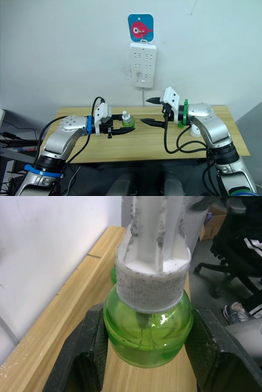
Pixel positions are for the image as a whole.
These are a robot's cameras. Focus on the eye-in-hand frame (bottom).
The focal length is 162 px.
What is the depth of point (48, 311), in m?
0.33
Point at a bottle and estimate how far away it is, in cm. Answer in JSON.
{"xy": [147, 334], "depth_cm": 6.3}
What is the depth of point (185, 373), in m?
0.24
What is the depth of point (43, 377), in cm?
23.7
